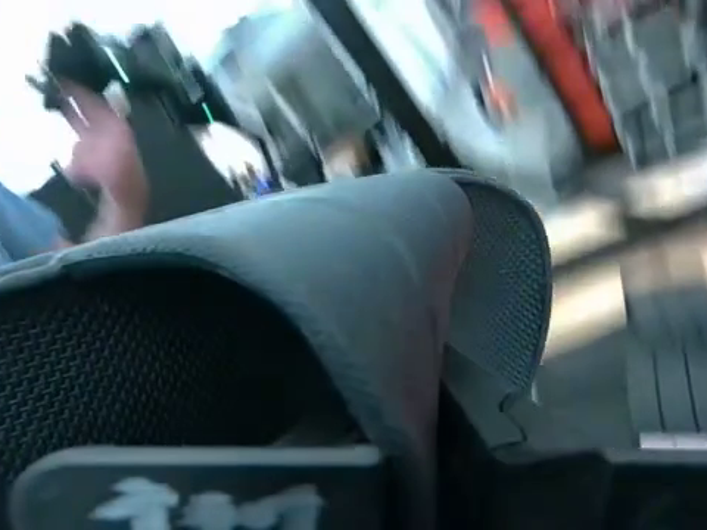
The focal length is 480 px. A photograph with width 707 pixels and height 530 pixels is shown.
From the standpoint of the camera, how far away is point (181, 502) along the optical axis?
0.035 metres

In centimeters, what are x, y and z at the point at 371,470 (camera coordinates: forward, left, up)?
(3.4, -0.1, -1.5)

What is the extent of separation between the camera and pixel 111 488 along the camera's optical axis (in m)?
0.035

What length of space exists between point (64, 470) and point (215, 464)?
11mm

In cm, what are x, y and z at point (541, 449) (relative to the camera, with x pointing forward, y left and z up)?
(5.5, -2.2, -2.2)

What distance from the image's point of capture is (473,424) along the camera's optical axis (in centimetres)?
6.3

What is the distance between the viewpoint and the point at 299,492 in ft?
0.114

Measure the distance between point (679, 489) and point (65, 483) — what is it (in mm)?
45

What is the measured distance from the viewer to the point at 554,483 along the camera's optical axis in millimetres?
42

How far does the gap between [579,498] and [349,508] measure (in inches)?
0.75

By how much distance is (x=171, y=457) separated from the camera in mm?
35

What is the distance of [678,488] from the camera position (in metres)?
0.034

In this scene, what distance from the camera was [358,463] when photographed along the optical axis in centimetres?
3.4

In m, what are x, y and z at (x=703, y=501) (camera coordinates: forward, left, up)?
(0.034, -0.026, -0.017)

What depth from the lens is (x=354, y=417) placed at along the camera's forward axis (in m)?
0.063
